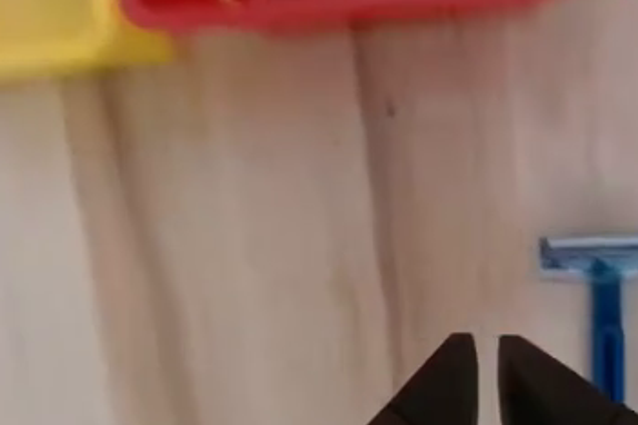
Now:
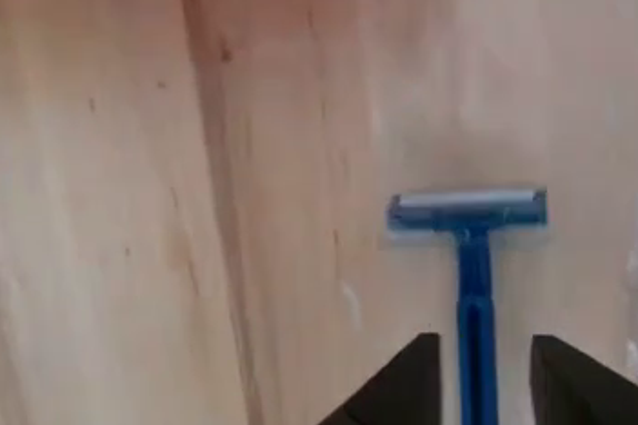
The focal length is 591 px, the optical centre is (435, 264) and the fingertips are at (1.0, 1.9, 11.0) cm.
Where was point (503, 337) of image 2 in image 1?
[631, 361]
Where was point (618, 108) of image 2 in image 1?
out of view
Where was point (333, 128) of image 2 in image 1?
[485, 177]
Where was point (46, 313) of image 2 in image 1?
[220, 333]
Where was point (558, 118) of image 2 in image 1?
out of view
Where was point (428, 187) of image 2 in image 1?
[570, 231]
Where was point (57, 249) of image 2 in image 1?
[234, 280]
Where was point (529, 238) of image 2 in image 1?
out of view
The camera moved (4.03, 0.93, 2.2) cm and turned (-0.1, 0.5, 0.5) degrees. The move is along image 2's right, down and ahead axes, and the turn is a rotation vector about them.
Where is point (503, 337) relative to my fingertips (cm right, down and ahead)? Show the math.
In image 1: (631, 361)
Lens distortion: small
Without the rotation = (631, 361) rotated by (0.1, -0.5, -0.5) degrees = (626, 358)
Disparity in x = 626 − 503 = 123 px
Pixels from centre = 626 − 435 = 191 px
Depth = (focal length × move right − pixels from centre × move ahead) ÷ disparity = (591 × 4.03 − 191 × 2.2) ÷ 123 = (2381.73 − 420.2) ÷ 123 = 1961.53 ÷ 123 = 15.9 cm
Right of the camera = (x − centre x) × depth ÷ focal length = (503 − 435) × 15.9 ÷ 591 = 1.8 cm
Down from the camera = (y − centre y) × depth ÷ focal length = (337 − 264) × 15.9 ÷ 591 = 2.0 cm
Offset = (right, down, depth) − fingertips = (1.8, 2.0, 15.9) − (1.0, 1.9, 11.0) = (0.8, 0.1, 4.9) cm
If I closed now, would that point be between the fingertips? no
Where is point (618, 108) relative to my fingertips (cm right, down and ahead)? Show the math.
In image 1: out of view, so can't triangulate
Depth ≈ 15.7 cm
Right of the camera = (x − centre x) × depth ÷ focal length = (618 − 435) × 15.7 ÷ 591 = 4.9 cm
Down from the camera = (y − centre y) × depth ÷ focal length = (108 − 264) × 15.7 ÷ 591 = -4.1 cm
Offset = (right, down, depth) − fingertips = (4.9, -4.1, 15.7) − (1.0, 1.9, 11.0) = (3.9, -6.0, 4.7) cm
If I closed now, would that point be between the fingertips? no
